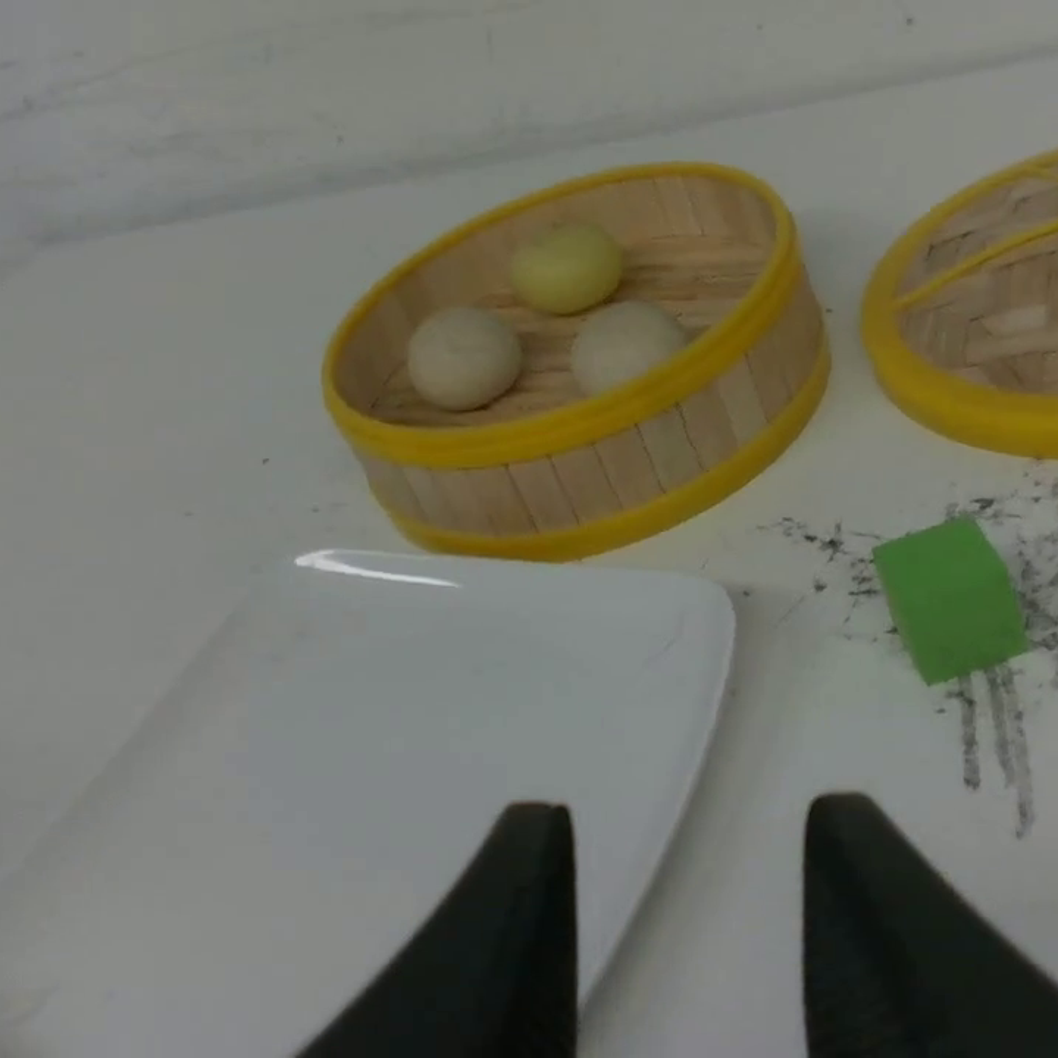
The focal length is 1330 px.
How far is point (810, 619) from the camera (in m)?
0.440
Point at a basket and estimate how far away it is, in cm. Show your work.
Position in the image: (572, 472)
Endpoints: (355, 456), (809, 281)
Apparent span = sqrt((809 - 355)**2 + (456 - 281)**2) = 487 px
True span ~ 18.3 cm
Depth = focal length * true span / apparent span = 1330 * 18.3 / 487 = 50.0 cm
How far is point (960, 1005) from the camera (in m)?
0.083
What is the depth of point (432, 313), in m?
0.578
